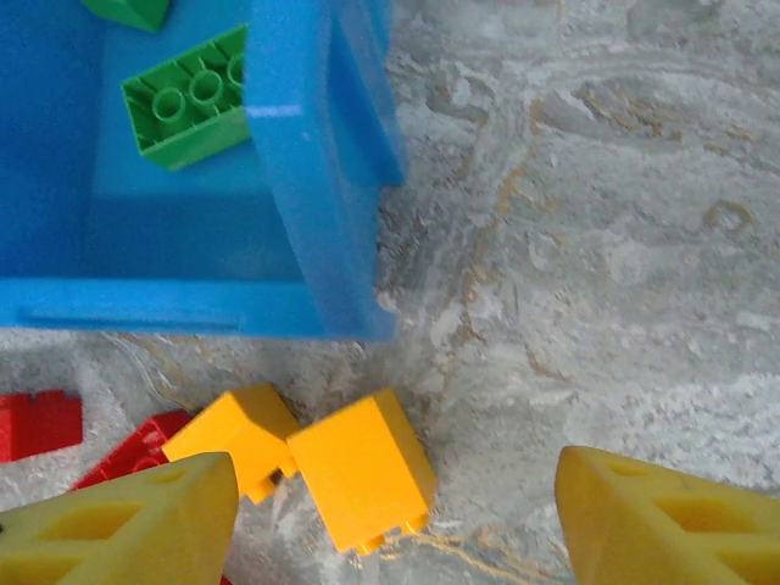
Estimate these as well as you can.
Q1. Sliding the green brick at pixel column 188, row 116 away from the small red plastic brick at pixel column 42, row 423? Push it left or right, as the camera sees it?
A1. Right

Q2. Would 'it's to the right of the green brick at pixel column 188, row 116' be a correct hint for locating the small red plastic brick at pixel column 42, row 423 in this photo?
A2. No

